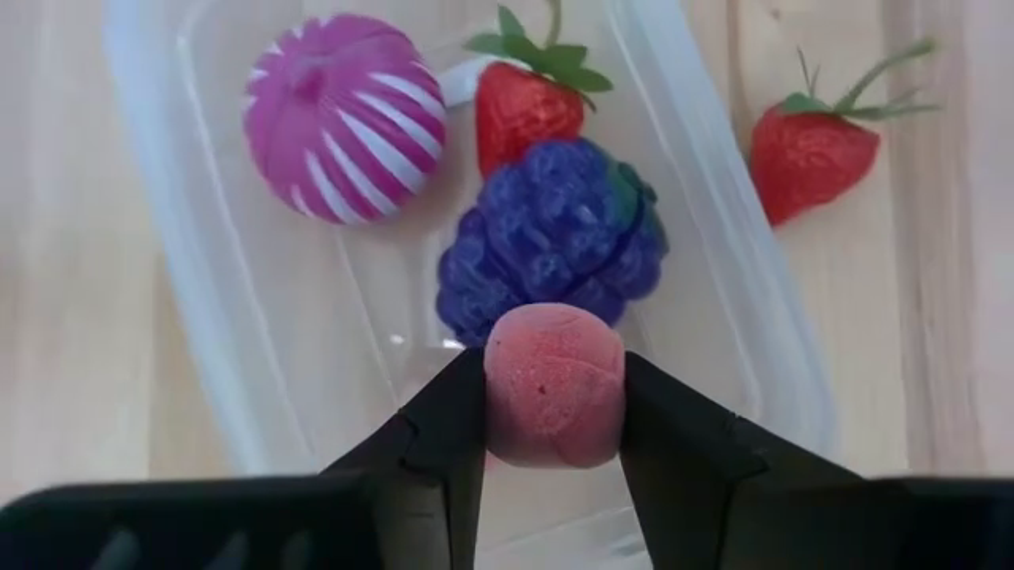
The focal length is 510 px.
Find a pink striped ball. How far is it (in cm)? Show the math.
Position in the image: (341, 114)
Opposite edges: (257, 166), (430, 74)
Size in pixels = sqrt((430 - 257)^2 + (166 - 74)^2) = 196 px
Physical size ≈ 4.9 cm
Distance from the camera = focal length * physical size / size in pixels = 510 * 4.9 / 196 = 12.8 cm
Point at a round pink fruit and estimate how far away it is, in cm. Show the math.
Position in the image: (553, 388)
Opposite edges: (554, 304), (554, 467)
Size in pixels = 467 - 304 = 163 px
Physical size ≈ 3.0 cm
Distance from the camera = focal length * physical size / size in pixels = 510 * 3.0 / 163 = 9.4 cm
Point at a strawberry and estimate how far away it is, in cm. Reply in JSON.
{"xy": [531, 102], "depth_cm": 13.2}
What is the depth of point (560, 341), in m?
0.095
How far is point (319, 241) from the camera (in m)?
0.165
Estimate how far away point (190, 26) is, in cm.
17.3
